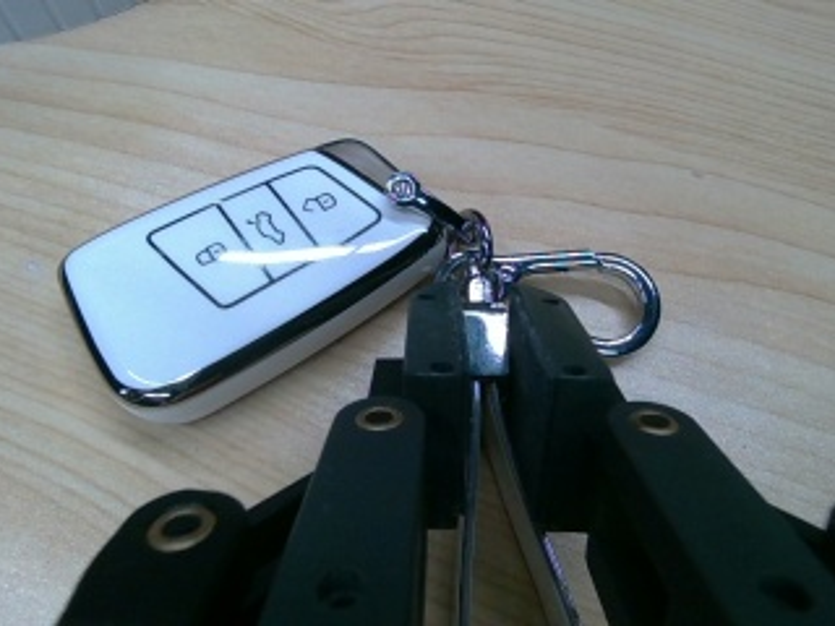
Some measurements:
1. From the camera's view, is the claim 'the small metal clasp at column 517, row 267 is not right of the white car key fob at column 217, row 288' mistaken?
[A] yes [B] no
[A]
2. To swap the small metal clasp at column 517, row 267 and the white car key fob at column 217, row 288, which way should someone at the camera slide the white car key fob at column 217, row 288, left or right?
[A] left [B] right
[B]
